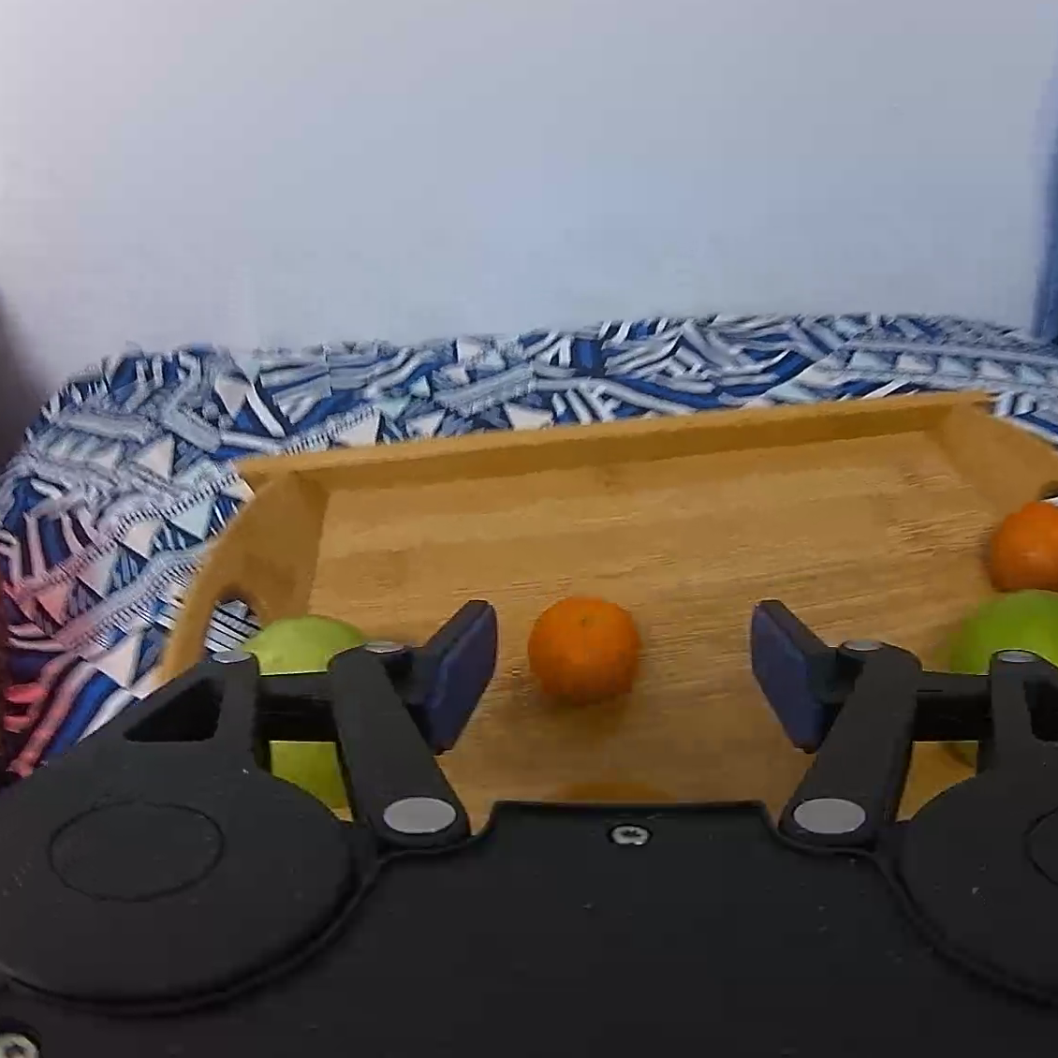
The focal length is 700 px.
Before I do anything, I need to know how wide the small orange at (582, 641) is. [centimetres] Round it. Approx. 4 cm
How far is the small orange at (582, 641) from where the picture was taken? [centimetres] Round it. Approx. 21 cm
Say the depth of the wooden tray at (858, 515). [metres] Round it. Approx. 0.29 m
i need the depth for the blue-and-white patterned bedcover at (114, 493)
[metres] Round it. Approx. 0.32 m
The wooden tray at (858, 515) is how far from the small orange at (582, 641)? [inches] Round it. Approx. 6 in
